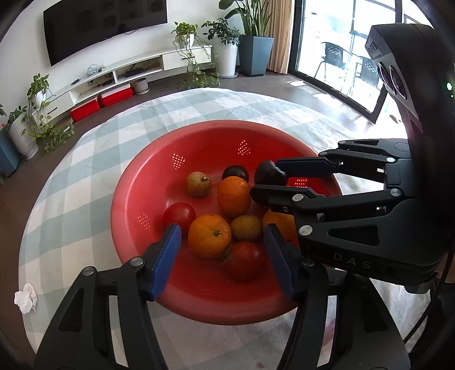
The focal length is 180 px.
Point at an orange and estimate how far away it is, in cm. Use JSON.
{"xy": [209, 233], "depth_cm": 13.4}
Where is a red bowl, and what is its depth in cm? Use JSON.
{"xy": [199, 292], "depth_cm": 9.6}
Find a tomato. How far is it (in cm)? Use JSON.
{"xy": [245, 262], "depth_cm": 12.0}
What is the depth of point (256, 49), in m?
1.587
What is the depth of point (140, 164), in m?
0.153
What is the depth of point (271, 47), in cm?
162.6
